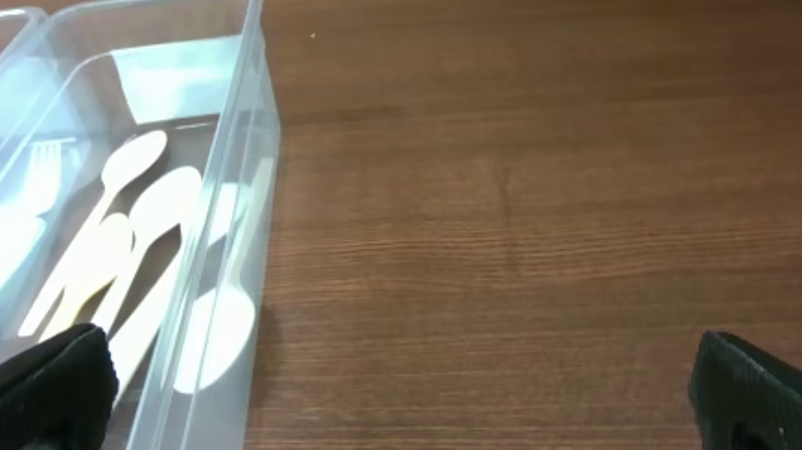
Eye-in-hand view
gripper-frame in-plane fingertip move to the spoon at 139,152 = Left: 17.3 cm / down: 9.9 cm.
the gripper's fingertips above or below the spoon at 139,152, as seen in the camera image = Below.
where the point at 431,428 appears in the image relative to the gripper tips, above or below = Below.
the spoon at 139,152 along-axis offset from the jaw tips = 27.7 cm.
